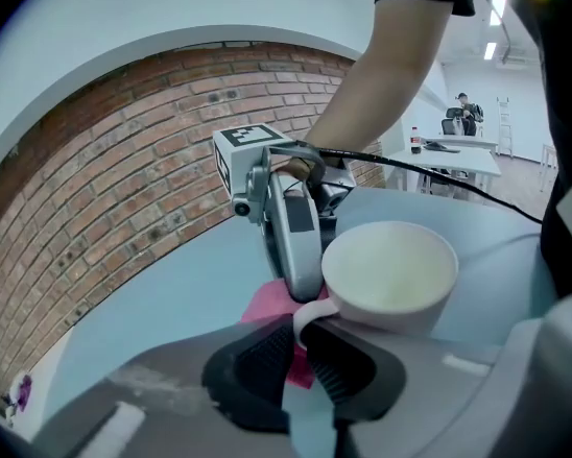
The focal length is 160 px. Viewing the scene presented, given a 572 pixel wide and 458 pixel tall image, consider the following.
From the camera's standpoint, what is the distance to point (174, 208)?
47.2cm

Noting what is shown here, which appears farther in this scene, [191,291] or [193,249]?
[193,249]

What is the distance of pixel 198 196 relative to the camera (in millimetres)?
507

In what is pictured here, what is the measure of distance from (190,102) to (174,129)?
108 mm

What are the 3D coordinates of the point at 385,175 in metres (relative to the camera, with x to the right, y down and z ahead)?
(0.791, -0.435, 1.097)

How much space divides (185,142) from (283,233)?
0.550 m

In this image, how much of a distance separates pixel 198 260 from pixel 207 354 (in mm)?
371

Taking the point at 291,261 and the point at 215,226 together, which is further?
the point at 215,226

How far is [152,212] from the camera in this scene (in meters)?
0.434

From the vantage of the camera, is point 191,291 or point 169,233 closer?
point 191,291

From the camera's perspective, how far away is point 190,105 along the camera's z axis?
1.347 feet

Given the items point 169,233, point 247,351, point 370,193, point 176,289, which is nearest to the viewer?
point 247,351

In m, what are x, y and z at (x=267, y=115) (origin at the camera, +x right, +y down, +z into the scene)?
(-0.077, -0.457, 0.557)

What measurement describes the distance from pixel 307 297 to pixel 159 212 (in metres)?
0.564

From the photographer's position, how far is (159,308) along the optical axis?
25.2 centimetres

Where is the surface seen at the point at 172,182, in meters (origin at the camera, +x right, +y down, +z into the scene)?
(-0.372, -0.156, 0.450)

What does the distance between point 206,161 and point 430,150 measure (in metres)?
1.217

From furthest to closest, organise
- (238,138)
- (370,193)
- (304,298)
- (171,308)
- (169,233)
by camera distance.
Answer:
(169,233), (370,193), (171,308), (238,138), (304,298)

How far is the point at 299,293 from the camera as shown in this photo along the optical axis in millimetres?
99

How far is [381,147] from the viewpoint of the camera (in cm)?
100.2

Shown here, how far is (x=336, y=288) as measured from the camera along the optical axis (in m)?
0.099

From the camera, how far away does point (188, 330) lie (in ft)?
0.627

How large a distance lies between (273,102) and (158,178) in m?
0.522
